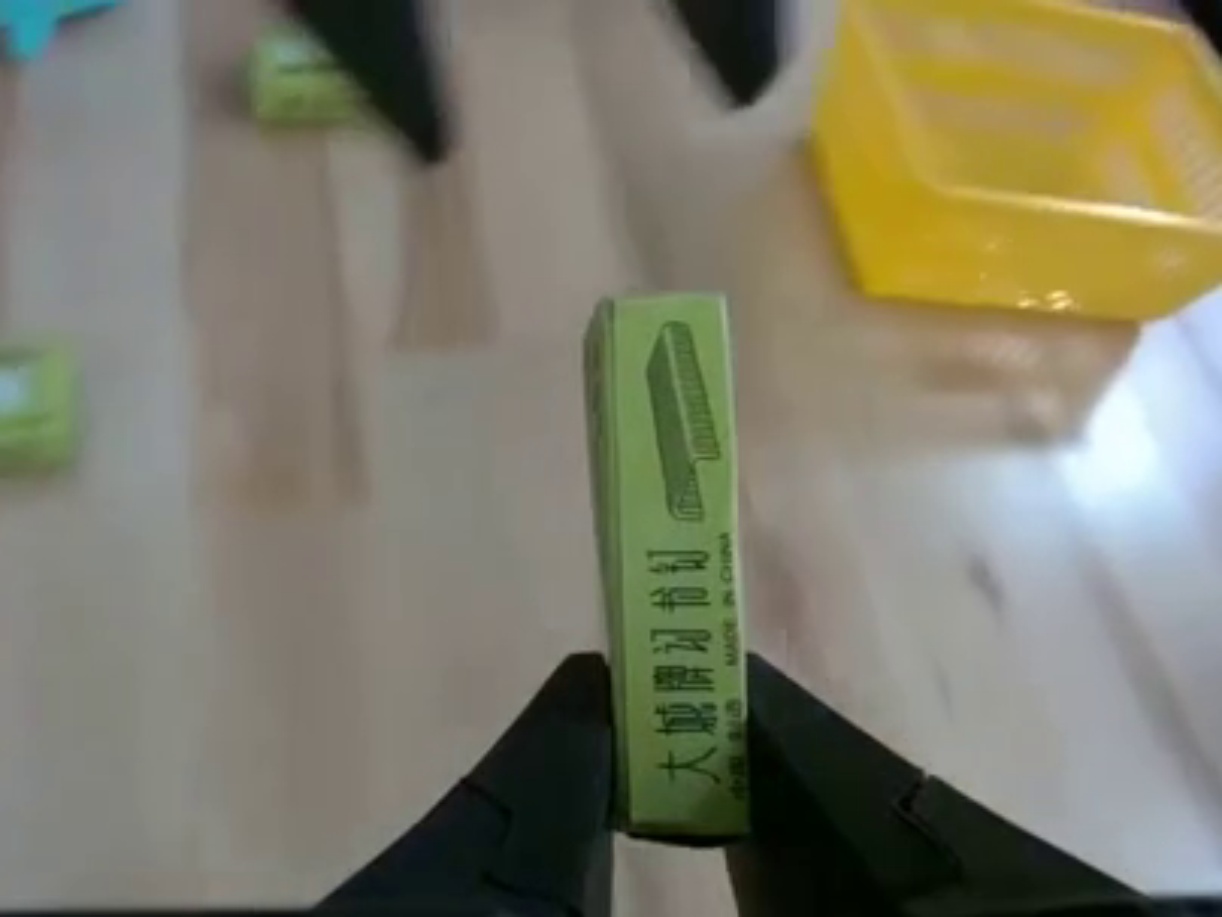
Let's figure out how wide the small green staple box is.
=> approx. 0.012m
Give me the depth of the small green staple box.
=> approx. 0.092m
